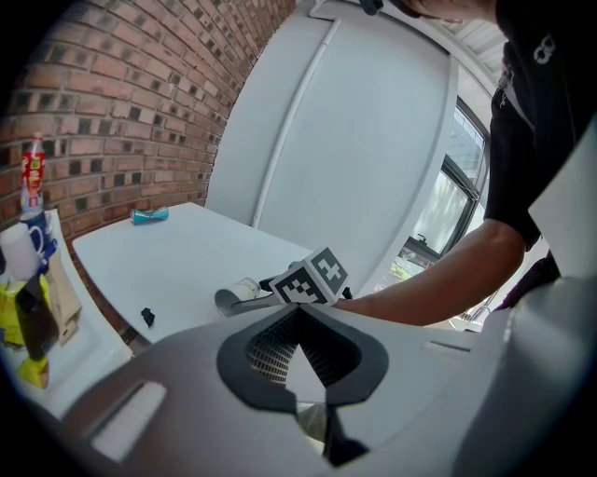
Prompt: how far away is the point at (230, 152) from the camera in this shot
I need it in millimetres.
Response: 761 mm

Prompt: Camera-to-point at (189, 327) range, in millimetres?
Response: 189 mm

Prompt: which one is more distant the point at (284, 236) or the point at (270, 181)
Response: the point at (284, 236)

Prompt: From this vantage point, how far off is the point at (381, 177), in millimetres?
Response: 734 mm

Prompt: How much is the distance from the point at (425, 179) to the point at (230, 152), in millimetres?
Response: 1238 mm

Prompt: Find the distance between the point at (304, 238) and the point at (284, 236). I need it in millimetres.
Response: 128 mm

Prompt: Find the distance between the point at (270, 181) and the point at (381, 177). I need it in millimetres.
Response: 668 mm

